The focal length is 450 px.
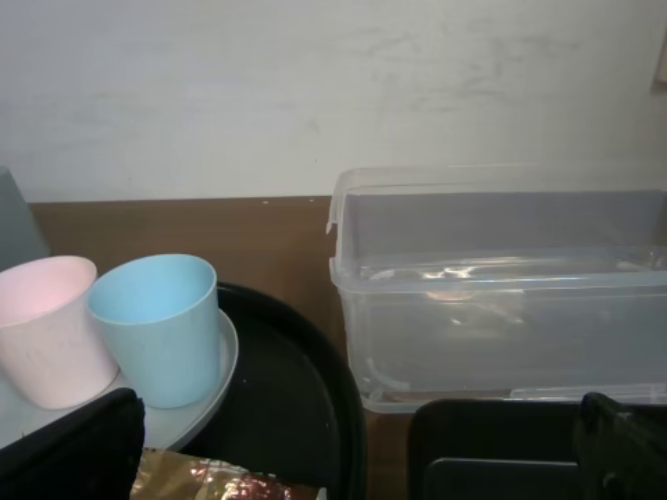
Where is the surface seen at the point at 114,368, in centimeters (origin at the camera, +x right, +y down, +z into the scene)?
(-16.0, 8.7, 33.8)

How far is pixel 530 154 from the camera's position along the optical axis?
1.927 ft

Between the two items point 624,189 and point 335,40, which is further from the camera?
point 335,40

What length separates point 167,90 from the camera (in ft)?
1.904

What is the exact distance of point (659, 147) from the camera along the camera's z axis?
0.570 metres

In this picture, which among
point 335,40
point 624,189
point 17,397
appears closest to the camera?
point 17,397

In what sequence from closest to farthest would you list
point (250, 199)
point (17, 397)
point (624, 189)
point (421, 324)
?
point (421, 324) < point (17, 397) < point (624, 189) < point (250, 199)

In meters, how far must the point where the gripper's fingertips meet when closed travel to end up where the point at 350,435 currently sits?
0.197

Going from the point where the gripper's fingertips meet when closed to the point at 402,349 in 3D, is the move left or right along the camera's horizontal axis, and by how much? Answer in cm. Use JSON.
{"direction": "right", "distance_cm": 4.0}

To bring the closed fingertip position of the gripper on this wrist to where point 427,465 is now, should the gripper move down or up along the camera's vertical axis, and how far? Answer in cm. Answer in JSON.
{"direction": "down", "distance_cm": 9.5}

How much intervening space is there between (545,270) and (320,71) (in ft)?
1.149

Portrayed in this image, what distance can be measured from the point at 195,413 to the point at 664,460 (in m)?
0.291

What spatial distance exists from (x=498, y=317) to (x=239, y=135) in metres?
0.448

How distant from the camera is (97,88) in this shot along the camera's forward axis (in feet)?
1.920

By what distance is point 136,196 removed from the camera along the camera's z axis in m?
0.661

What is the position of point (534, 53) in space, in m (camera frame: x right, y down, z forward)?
(0.241, -0.236, 0.525)

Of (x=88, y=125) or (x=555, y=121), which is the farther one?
(x=88, y=125)

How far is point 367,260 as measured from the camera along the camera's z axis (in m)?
0.452

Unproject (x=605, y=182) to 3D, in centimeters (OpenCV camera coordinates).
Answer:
(25.3, -6.3, 40.5)

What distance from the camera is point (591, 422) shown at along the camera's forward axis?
0.283ft

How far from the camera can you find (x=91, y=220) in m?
0.617

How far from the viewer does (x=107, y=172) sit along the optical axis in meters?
0.645

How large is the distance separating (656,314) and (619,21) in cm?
41.0

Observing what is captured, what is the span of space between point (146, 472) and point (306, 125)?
449 mm

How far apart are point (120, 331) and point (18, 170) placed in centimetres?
52.0

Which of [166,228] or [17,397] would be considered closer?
[17,397]

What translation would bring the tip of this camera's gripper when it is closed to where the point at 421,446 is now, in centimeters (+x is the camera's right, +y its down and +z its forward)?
(4.7, 8.1, 16.6)
